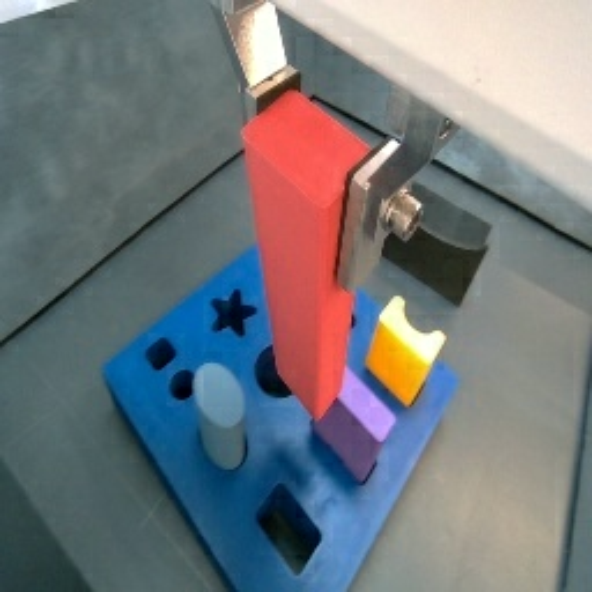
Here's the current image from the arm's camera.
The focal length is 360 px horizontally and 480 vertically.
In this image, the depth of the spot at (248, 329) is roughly 33.9cm.
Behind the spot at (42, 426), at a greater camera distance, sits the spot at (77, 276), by 8.8cm.
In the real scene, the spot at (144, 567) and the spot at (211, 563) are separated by 5.1cm, point to point.
